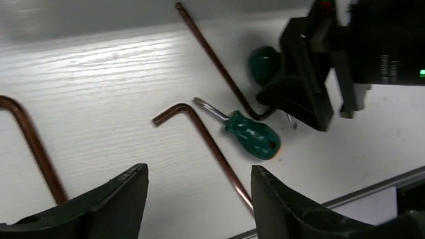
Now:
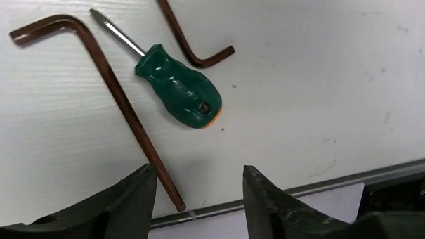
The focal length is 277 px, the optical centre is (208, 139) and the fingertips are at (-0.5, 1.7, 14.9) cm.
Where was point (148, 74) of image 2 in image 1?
[234, 130]
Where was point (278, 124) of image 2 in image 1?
[319, 149]
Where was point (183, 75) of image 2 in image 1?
[255, 127]
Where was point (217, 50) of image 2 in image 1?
[268, 107]
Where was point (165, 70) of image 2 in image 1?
[245, 125]
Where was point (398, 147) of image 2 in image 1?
[415, 154]
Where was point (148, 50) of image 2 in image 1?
[231, 115]
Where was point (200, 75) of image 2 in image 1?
[264, 125]
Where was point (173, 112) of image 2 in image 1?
[250, 151]
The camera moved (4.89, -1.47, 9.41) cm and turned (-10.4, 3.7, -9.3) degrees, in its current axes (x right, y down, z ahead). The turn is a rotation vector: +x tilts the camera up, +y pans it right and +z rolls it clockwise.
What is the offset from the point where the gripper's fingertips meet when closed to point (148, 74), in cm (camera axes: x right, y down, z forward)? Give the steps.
Match in image 1: (234, 130)
Lens distortion: small
Corrected for the turn = (234, 130) rotated by (10.4, -3.7, 9.3) degrees = (222, 82)
Shift in x = 222 - 148 = 74 px
Pixels from centre = 222 - 208 = 14 px
Depth = (focal length * move right - pixels from centre * move ahead) / shift = (277 * 4.89 - 14 * 9.41) / 74 = (1354.53 - 131.74) / 74 = 1222.79 / 74 = 16.5 cm
Right of the camera = (x - centre x) * depth / focal length = (148 - 208) * 16.5 / 277 = -3.6 cm
Down from the camera = (y - centre y) * depth / focal length = (74 - 139) * 16.5 / 277 = -3.9 cm
Offset = (right, down, depth) - fingertips = (-3.6, -3.9, 16.5) - (-0.5, 1.7, 14.9) = (-3.1, -5.6, 1.6) cm
Between the fingers? no
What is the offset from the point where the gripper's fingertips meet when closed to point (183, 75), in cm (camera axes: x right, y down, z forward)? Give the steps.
Match in image 1: (255, 127)
Lens distortion: small
Corrected for the turn = (255, 127) rotated by (10.4, -3.7, 9.3) degrees = (243, 83)
Shift in x = 243 - 183 = 60 px
Pixels from centre = 243 - 208 = 35 px
Depth = (focal length * move right - pixels from centre * move ahead) / shift = (277 * 4.89 - 35 * 9.41) / 60 = (1354.53 - 329.35) / 60 = 1025.18 / 60 = 17.1 cm
Right of the camera = (x - centre x) * depth / focal length = (183 - 208) * 17.1 / 277 = -1.5 cm
Down from the camera = (y - centre y) * depth / focal length = (75 - 139) * 17.1 / 277 = -4.0 cm
Offset = (right, down, depth) - fingertips = (-1.5, -4.0, 17.1) - (-0.5, 1.7, 14.9) = (-1.0, -5.7, 2.2) cm
Between the fingers? no
